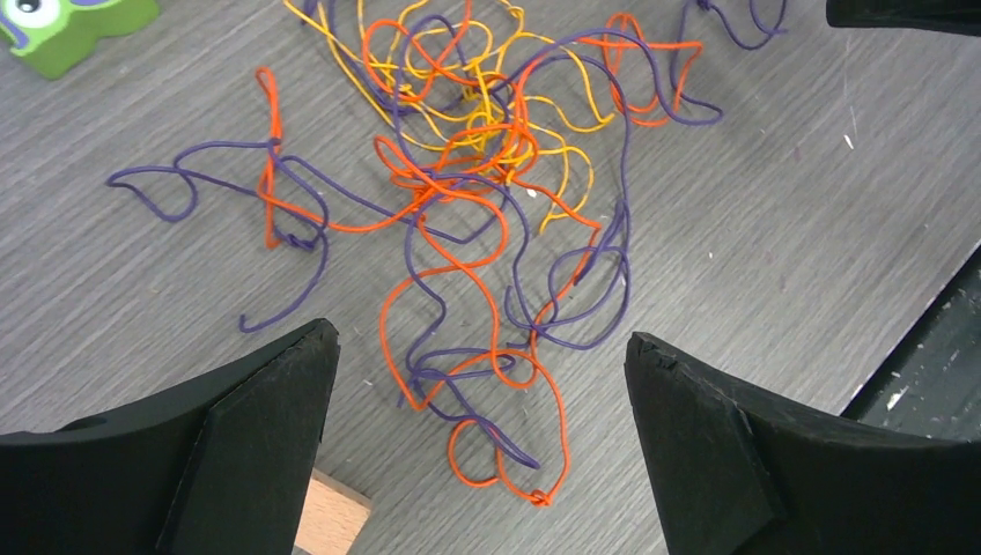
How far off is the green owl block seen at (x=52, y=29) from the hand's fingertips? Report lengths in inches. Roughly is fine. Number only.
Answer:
8
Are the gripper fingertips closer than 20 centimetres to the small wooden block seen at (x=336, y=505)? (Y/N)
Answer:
Y
